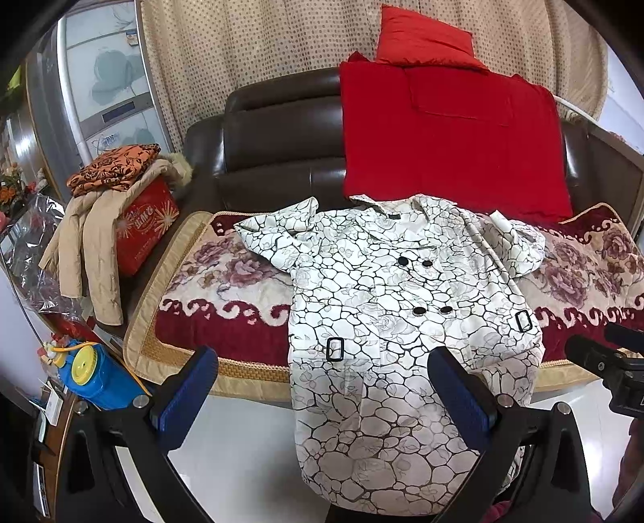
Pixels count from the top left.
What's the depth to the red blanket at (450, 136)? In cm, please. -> 61.3 cm
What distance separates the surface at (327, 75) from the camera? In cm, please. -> 65.2 cm
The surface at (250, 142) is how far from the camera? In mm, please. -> 779 mm
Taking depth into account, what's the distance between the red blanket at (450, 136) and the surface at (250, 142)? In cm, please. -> 68.9 cm
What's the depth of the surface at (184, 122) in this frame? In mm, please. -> 922 mm
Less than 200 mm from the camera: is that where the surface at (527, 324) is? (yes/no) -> No
